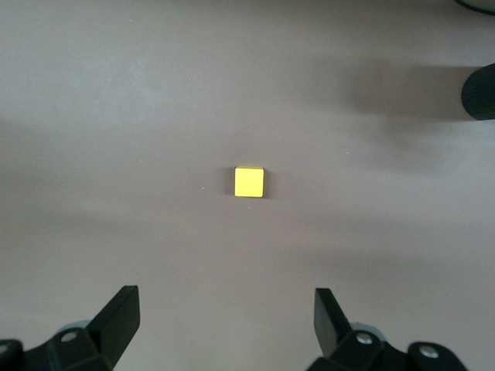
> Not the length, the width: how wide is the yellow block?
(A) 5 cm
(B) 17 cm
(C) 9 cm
A
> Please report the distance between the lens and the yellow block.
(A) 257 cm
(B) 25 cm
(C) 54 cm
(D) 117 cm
C
